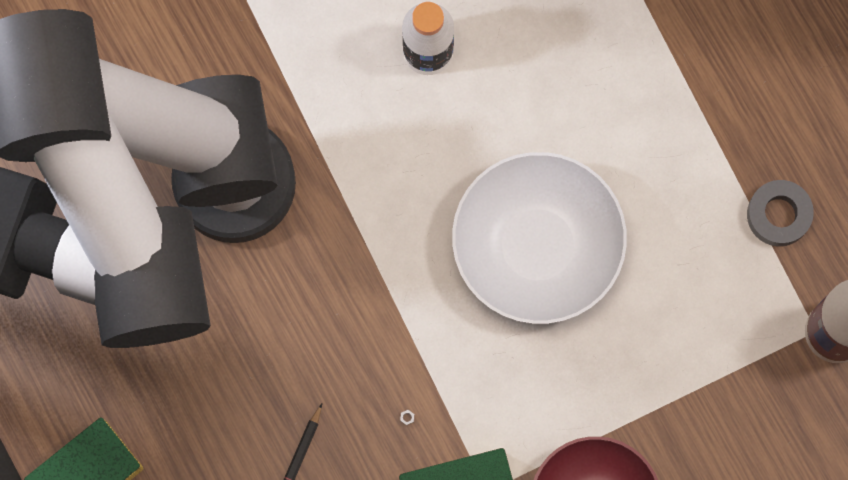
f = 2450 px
Ignore everything else; how wide is the bowl near (539, 237)? Answer in a sentence. The real width of the bowl near (539, 237) is roughly 0.17 meters.
the roll of tape how wide
Answer in a sentence. The span of the roll of tape from edge to edge is 0.07 meters.
